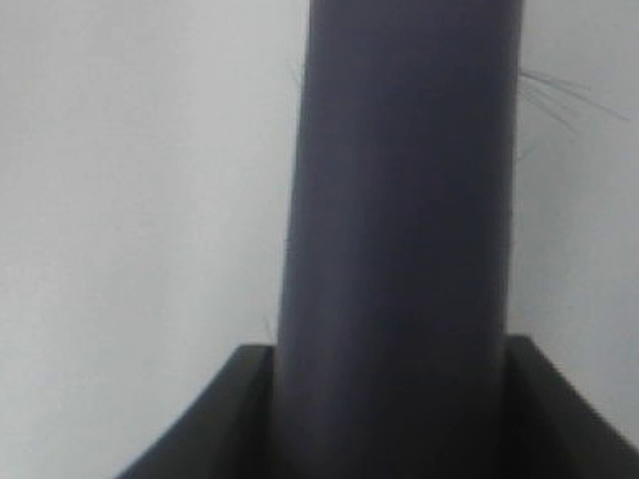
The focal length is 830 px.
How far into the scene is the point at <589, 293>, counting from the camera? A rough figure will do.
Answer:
28 centimeters
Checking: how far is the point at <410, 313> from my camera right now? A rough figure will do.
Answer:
10 centimeters
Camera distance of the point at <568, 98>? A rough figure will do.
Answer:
28 centimeters
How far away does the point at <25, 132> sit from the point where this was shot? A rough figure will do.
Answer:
27 centimeters
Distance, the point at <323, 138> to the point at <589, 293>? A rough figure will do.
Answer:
21 centimeters
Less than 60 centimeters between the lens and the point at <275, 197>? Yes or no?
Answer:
Yes
